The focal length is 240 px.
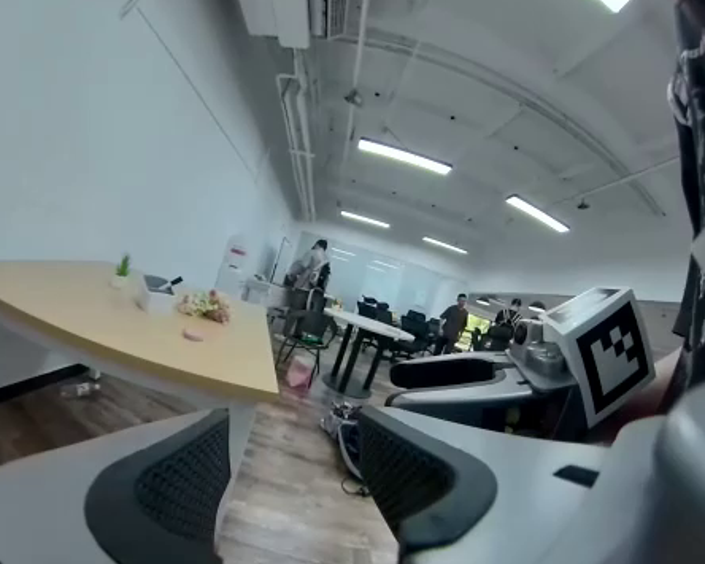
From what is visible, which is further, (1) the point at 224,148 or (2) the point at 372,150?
(2) the point at 372,150

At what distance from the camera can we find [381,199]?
5.812 metres

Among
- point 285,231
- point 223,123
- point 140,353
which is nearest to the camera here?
point 140,353

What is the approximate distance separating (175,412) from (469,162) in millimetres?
5108

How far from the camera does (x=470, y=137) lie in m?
3.325

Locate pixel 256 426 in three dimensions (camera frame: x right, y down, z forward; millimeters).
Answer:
(-578, 936, 1298)

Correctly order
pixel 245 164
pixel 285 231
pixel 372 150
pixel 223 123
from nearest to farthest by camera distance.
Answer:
pixel 223 123
pixel 245 164
pixel 372 150
pixel 285 231

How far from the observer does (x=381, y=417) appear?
8.7 centimetres

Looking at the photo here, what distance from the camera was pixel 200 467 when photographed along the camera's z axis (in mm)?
56

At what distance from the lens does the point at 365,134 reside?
3915mm

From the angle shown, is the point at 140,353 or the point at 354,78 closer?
the point at 140,353

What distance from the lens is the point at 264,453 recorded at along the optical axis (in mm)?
1086

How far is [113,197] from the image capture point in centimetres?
91.0

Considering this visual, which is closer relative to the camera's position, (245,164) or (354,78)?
(354,78)

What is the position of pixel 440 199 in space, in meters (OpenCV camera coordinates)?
(2.076, -1.891, 5.474)

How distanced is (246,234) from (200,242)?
51.68 inches

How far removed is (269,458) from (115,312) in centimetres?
112.6

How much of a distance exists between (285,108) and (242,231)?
1.742m

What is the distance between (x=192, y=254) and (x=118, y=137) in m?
1.376

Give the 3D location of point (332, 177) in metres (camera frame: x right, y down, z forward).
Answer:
(-0.424, -2.618, 5.739)

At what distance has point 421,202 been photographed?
5906 millimetres

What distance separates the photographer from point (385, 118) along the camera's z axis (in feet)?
11.214

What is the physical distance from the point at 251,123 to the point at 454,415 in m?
3.340
